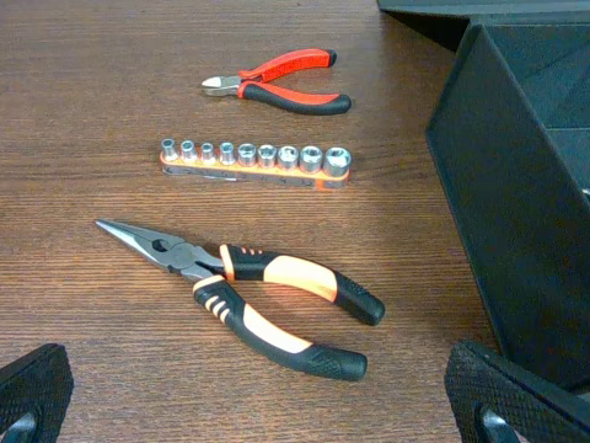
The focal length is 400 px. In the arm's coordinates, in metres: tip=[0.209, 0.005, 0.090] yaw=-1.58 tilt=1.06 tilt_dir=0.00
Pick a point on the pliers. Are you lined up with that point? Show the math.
Pliers: at (242, 263)
Spot straight below the gripper: (262, 426)
Offset right in the picture ≈ -0.011 m
Offset up in the picture ≈ 0.075 m
Picture right, in the arm's axes = (cos(yaw), sin(yaw)) = (cos(-1.58), sin(-1.58)) = (-0.009, -1.000)
Picture up, in the arm's axes = (-sin(yaw), cos(yaw)) = (1.000, -0.009)
Move = offset right × picture right + offset up × picture up = -0.011 × (-0.009, -1.000) + 0.075 × (1.000, -0.009) = (0.075, 0.010) m
New position = tip + move = (0.209, 0.005) + (0.075, 0.010) = (0.284, 0.015) m
Distance to move = √(0.075² + 0.010²) = 0.076 m
Lined up (within 0.02 m)? 0.076 ≥ 0.02, so no
